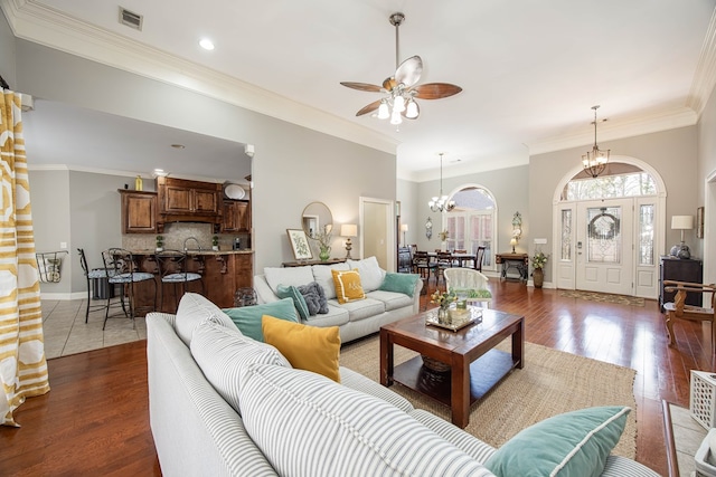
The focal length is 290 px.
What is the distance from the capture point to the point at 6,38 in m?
2.48

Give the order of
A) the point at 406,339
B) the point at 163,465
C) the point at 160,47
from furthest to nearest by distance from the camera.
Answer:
the point at 160,47 > the point at 406,339 > the point at 163,465

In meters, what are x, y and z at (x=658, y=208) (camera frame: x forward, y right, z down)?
(5.29, 5.57, -0.56)

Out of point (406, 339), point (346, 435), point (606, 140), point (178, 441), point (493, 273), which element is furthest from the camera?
point (493, 273)

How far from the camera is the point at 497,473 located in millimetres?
596

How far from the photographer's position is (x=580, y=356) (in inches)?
116

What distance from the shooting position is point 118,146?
15.2ft

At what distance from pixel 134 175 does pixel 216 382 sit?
7.45 metres

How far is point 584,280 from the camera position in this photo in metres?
6.23

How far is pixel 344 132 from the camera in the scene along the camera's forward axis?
17.6ft

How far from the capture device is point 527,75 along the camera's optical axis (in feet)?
12.5

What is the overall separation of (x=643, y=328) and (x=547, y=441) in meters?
4.69

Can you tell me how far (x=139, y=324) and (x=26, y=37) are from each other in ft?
11.3

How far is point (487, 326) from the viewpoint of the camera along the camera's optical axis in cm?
246

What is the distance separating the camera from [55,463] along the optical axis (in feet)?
5.48

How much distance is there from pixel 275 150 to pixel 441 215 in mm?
6389

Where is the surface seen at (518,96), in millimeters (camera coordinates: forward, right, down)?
(4395, 2473, -2188)

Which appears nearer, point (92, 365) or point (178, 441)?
point (178, 441)

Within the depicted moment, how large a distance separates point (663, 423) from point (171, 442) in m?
2.99

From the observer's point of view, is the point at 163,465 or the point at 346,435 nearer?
the point at 346,435

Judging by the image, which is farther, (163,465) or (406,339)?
(406,339)

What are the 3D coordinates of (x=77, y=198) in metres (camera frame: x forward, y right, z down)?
(5.93, -5.82, -0.84)

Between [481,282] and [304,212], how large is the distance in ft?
9.68
